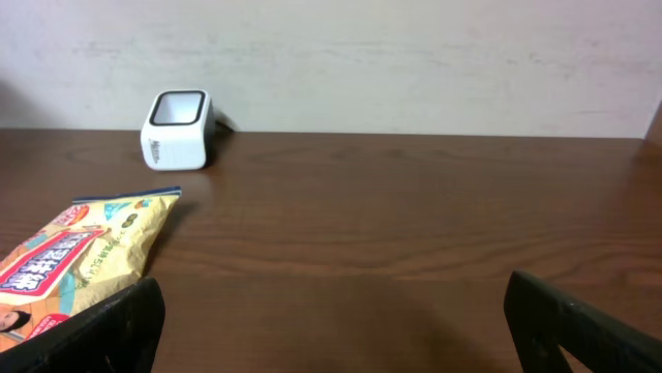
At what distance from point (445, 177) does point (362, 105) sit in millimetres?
190

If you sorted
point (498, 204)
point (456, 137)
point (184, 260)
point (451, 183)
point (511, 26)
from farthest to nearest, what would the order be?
1. point (456, 137)
2. point (511, 26)
3. point (451, 183)
4. point (498, 204)
5. point (184, 260)

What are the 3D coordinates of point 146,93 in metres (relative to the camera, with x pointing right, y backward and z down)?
(-0.309, -0.567, -0.155)

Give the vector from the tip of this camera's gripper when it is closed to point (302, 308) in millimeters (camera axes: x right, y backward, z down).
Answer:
(-21, -189, 69)

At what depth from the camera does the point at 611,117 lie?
0.567 metres

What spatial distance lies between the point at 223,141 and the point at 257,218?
0.231 metres

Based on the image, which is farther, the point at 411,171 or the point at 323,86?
the point at 323,86

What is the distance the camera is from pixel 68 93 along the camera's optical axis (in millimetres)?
572

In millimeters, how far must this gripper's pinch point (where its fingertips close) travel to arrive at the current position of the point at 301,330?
191

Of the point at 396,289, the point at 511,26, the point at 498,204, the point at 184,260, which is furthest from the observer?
the point at 511,26

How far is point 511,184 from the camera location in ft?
1.488

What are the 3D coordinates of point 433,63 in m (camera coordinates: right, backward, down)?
(0.167, -0.527, -0.191)

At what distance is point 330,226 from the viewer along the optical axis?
1.235 ft

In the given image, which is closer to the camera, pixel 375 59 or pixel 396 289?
pixel 396 289

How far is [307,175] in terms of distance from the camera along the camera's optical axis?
471 mm

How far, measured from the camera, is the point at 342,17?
49.5cm

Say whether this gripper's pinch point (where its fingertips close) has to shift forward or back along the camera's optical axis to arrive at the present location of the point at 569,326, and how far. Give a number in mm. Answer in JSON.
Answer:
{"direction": "back", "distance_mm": 24}

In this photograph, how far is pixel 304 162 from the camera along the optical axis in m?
0.508

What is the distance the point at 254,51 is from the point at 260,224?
0.295 meters

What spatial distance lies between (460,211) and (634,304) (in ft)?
0.558

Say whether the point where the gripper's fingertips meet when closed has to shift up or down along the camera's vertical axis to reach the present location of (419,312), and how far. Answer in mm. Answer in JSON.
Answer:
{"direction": "down", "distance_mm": 71}

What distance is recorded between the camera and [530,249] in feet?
1.132

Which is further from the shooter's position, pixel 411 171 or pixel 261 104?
pixel 261 104

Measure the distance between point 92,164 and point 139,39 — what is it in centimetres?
20.5

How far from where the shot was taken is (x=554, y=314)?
0.075 m

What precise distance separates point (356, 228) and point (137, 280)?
8.67 inches

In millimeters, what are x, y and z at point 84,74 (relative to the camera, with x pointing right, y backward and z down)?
(-405, -552, -184)
